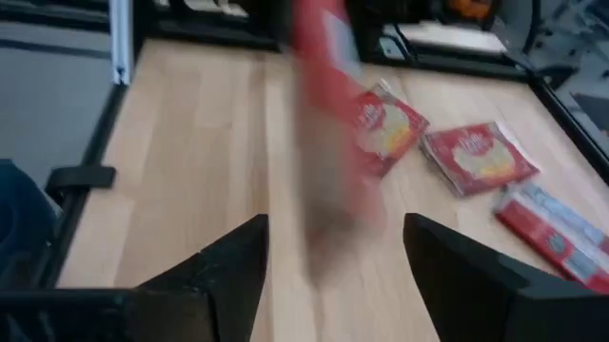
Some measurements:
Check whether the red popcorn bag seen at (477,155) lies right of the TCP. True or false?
True
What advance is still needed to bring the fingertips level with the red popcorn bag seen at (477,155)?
12.7 inches
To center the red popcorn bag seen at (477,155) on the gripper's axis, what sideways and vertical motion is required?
9.2 inches to the right, 2.9 inches down
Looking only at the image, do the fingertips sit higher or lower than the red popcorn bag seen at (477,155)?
Lower
